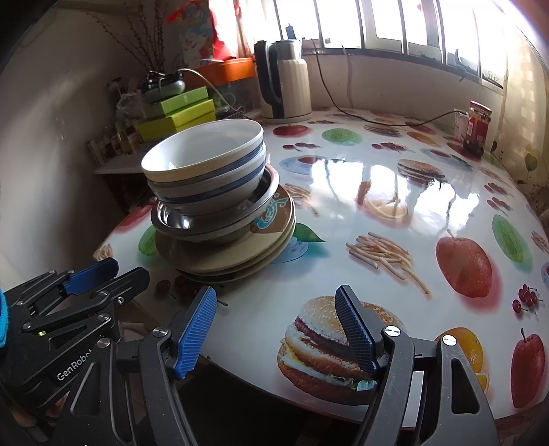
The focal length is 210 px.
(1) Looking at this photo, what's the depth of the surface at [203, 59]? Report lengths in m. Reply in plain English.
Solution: From the lens, the surface at [203, 59] is about 0.493 metres away.
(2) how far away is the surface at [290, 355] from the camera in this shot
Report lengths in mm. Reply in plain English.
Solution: Along the camera's viewing axis, the surface at [290, 355] is 135 millimetres out.
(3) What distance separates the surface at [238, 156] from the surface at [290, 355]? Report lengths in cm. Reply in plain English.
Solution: The actual distance between the surface at [238, 156] and the surface at [290, 355] is close to 14.6 centimetres.
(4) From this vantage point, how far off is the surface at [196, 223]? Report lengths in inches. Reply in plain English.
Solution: The surface at [196, 223] sits 6.4 inches from the camera.
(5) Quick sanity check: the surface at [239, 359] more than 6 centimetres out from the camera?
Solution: Yes.
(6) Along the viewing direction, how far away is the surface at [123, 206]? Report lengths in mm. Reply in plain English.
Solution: The camera sees the surface at [123, 206] at a depth of 885 millimetres.
